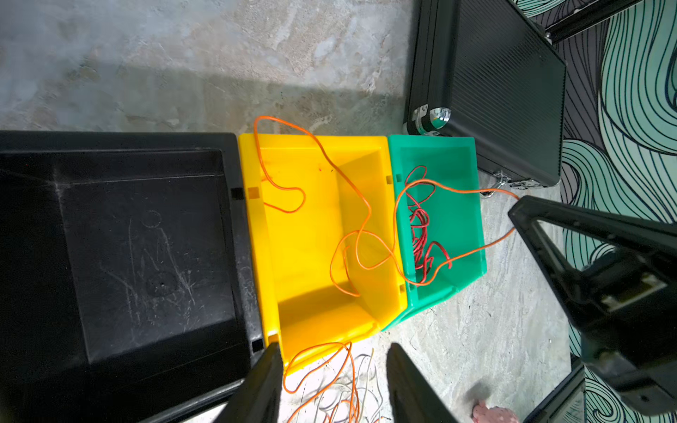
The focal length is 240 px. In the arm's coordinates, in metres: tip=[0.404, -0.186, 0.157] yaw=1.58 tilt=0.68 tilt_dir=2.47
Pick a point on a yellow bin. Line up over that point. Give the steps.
Yellow bin: pixel (311, 314)
Going straight down, the gripper lands at: (261, 282)
Gap right in the picture ≈ 0.049 m
Gap up in the picture ≈ -0.035 m
Picture right, in the arm's axes = (cos(yaw), sin(yaw)) = (cos(1.58), sin(1.58)) = (-0.009, 1.000)
Picture up, in the arm's axes = (-sin(yaw), cos(yaw)) = (-1.000, -0.009)
Move = gap right · picture right + gap up · picture up = 0.049 · (-0.009, 1.000) + (-0.035) · (-1.000, -0.009) = (0.035, 0.049) m
Target = tip + move = (0.404, -0.186) + (0.035, 0.049) = (0.439, -0.137) m
Length of the move = √(0.035² + 0.049²) = 0.060 m
Lined up to begin with (within 0.02 m)? 0.060 ≥ 0.02, so no
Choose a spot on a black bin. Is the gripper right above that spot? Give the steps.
Black bin: pixel (130, 322)
Going straight down, the gripper lands at: (261, 282)
Gap right in the picture ≈ -0.096 m
Gap up in the picture ≈ -0.018 m
Picture right, in the arm's axes = (cos(yaw), sin(yaw)) = (cos(1.58), sin(1.58)) = (-0.009, 1.000)
Picture up, in the arm's axes = (-sin(yaw), cos(yaw)) = (-1.000, -0.009)
Move = gap right · picture right + gap up · picture up = -0.096 · (-0.009, 1.000) + (-0.018) · (-1.000, -0.009) = (0.019, -0.096) m
Target = tip + move = (0.404, -0.186) + (0.019, -0.096) = (0.423, -0.282) m
Length of the move = √(0.019² + (-0.096)²) = 0.098 m
Lined up (within 0.02 m)? 0.098 ≥ 0.02, so no
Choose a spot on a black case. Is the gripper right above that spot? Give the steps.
Black case: pixel (490, 69)
Going straight down, the gripper lands at: (261, 282)
Gap right in the picture ≈ 0.262 m
Gap up in the picture ≈ 0.230 m
Picture right, in the arm's axes = (cos(yaw), sin(yaw)) = (cos(1.58), sin(1.58)) = (-0.009, 1.000)
Picture up, in the arm's axes = (-sin(yaw), cos(yaw)) = (-1.000, -0.009)
Move = gap right · picture right + gap up · picture up = 0.262 · (-0.009, 1.000) + 0.230 · (-1.000, -0.009) = (-0.232, 0.260) m
Target = tip + move = (0.404, -0.186) + (-0.232, 0.260) = (0.172, 0.074) m
Length of the move = √((-0.232)² + 0.260²) = 0.348 m
Lined up (within 0.02 m)? 0.348 ≥ 0.02, so no
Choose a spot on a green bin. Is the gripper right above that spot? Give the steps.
Green bin: pixel (455, 225)
Going straight down, the gripper lands at: (261, 282)
Gap right in the picture ≈ 0.214 m
Gap up in the picture ≈ 0.049 m
Picture right, in the arm's axes = (cos(yaw), sin(yaw)) = (cos(1.58), sin(1.58)) = (-0.009, 1.000)
Picture up, in the arm's axes = (-sin(yaw), cos(yaw)) = (-1.000, -0.009)
Move = gap right · picture right + gap up · picture up = 0.214 · (-0.009, 1.000) + 0.049 · (-1.000, -0.009) = (-0.051, 0.214) m
Target = tip + move = (0.404, -0.186) + (-0.051, 0.214) = (0.353, 0.028) m
Length of the move = √((-0.051)² + 0.214²) = 0.220 m
Lined up (within 0.02 m)? 0.220 ≥ 0.02, so no
